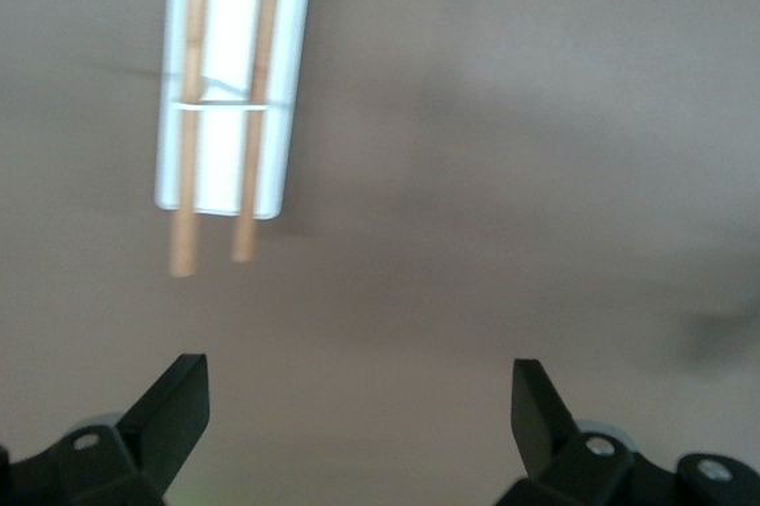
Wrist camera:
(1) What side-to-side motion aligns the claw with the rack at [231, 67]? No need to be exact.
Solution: Left: 128 millimeters.
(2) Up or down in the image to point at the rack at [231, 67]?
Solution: Up.
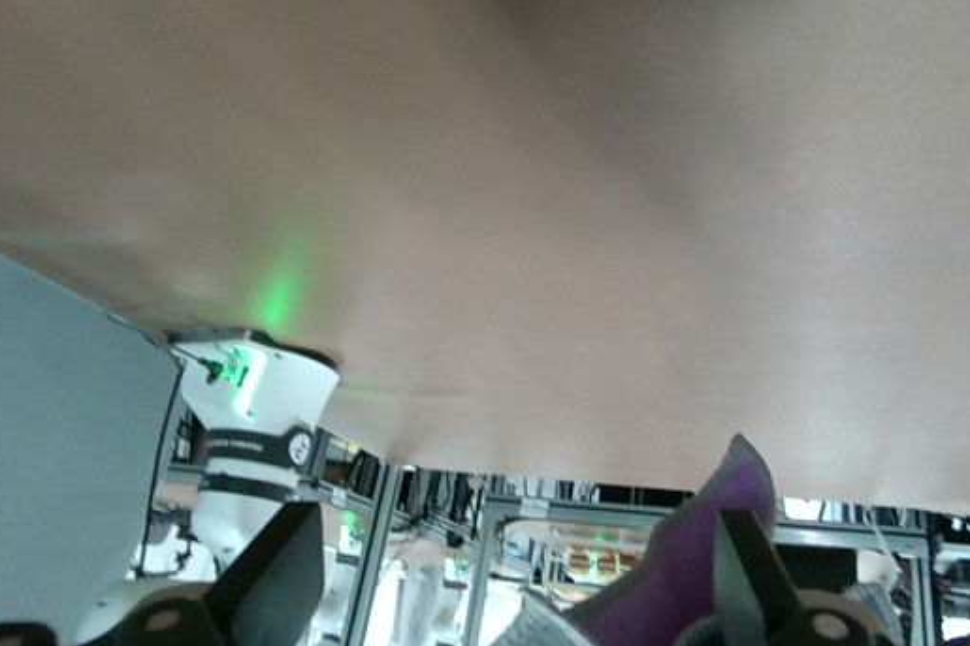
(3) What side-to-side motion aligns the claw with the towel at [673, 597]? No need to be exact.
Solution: Right: 42 millimeters.
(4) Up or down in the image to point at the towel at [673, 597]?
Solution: Down.
